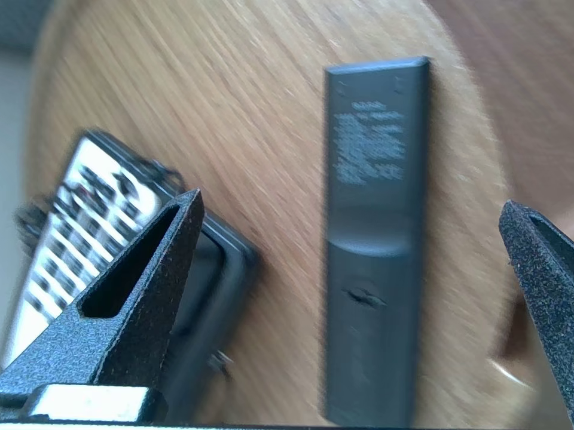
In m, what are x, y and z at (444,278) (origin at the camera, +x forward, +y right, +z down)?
(0.181, 0.076, 0.030)

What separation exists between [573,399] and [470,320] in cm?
10.0

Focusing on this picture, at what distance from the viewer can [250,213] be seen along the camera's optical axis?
0.247 meters

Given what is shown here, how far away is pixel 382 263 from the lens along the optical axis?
0.577 ft

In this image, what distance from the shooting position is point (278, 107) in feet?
0.790

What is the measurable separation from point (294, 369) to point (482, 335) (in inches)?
4.52

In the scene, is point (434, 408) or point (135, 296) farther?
point (434, 408)

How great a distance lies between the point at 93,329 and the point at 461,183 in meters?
0.159

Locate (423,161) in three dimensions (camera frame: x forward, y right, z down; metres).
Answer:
(0.173, 0.062, -0.024)

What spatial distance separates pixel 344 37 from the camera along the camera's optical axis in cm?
21.8

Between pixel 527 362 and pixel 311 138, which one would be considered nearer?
pixel 527 362

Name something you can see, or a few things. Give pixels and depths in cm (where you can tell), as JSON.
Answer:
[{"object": "phone", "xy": [76, 239]}, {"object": "remote", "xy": [373, 239], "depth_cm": 17.8}]

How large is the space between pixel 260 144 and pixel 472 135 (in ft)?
0.407

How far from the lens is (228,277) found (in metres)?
0.213

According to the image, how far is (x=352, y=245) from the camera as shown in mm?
183

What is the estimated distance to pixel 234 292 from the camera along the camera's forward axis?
21.7 centimetres

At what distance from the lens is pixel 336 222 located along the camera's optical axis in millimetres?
187

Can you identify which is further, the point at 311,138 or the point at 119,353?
the point at 311,138
